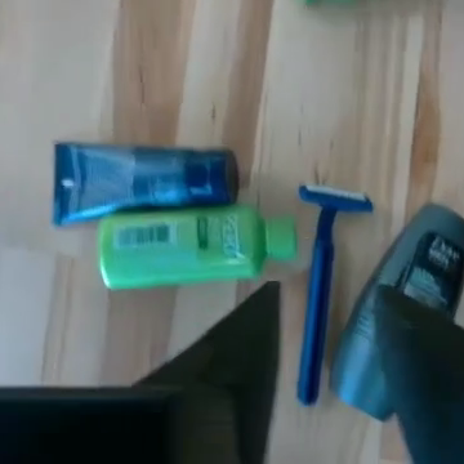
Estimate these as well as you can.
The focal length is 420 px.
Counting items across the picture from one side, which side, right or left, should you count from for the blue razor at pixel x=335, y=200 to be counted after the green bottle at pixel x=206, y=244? Left.
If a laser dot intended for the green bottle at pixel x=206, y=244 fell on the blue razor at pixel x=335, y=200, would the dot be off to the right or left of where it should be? Right.
